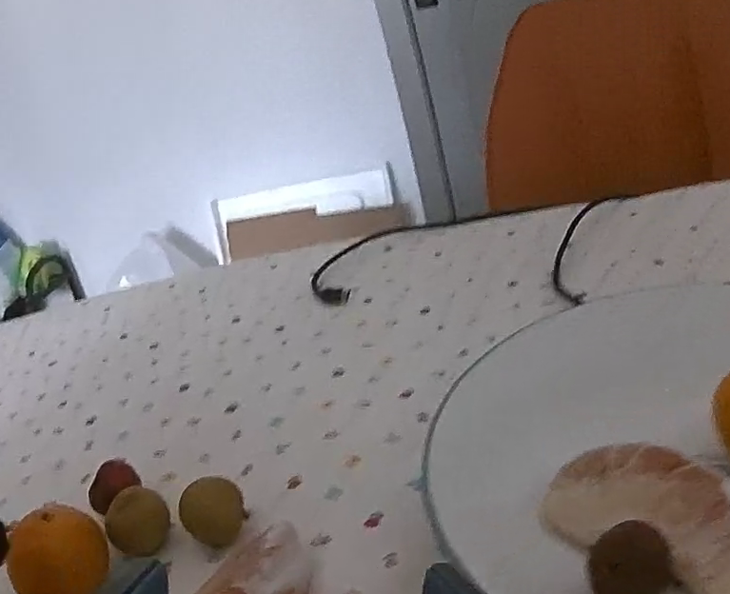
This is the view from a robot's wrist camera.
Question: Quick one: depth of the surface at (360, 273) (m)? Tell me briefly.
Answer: Estimated at 0.48 metres.

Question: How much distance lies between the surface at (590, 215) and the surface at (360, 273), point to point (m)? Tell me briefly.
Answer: Close to 0.17 metres.

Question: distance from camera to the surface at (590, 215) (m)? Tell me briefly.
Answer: Depth: 0.49 metres.

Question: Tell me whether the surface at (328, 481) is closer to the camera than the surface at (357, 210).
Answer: yes

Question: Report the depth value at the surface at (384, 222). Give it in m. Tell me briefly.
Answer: 1.73 metres from the camera.

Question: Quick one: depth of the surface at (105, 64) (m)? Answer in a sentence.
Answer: That's 1.68 metres.

